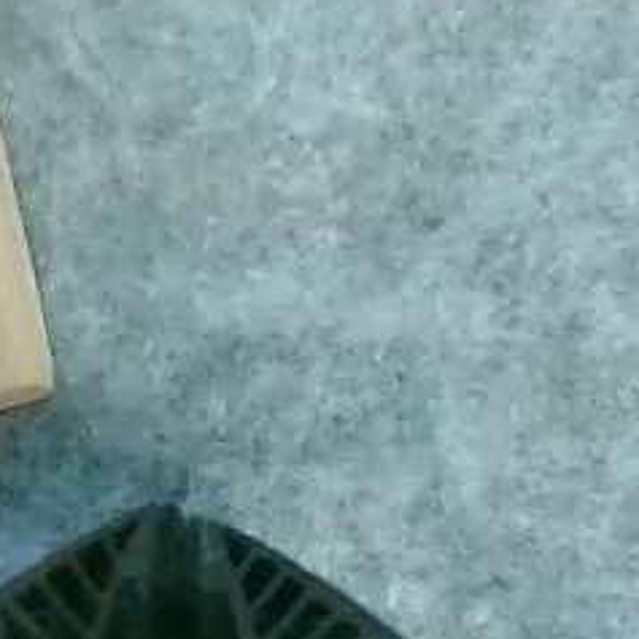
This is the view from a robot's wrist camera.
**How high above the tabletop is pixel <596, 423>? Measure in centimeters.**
approx. 0.0cm

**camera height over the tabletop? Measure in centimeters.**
approx. 13.4cm

